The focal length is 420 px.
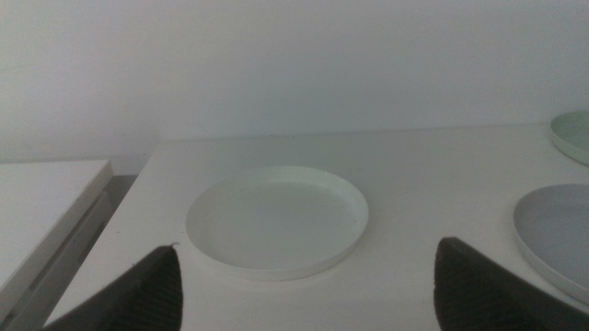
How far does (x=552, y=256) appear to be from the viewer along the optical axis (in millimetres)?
367

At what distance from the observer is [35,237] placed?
1.411 feet

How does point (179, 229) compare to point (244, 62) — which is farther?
point (244, 62)

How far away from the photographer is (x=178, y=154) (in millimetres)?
592

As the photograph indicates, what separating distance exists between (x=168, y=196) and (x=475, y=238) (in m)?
0.336

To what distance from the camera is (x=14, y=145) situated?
24.81 inches

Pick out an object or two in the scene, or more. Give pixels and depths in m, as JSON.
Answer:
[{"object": "white bowl", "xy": [277, 221], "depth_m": 0.433}]

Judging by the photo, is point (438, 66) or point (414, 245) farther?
point (438, 66)

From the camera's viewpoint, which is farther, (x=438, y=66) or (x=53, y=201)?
(x=438, y=66)

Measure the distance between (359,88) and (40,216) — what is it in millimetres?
431

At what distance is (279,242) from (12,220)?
0.303 meters

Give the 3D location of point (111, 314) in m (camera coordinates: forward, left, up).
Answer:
(0.080, 0.036, -0.028)

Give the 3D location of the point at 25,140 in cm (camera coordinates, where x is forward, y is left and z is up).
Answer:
(62.6, 41.0, 4.1)

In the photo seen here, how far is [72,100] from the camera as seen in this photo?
59.8 cm

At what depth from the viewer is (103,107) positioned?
0.603 m

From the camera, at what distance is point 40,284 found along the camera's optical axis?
16.49 inches

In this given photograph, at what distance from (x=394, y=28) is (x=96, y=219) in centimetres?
46.4

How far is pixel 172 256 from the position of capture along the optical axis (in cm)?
11.0
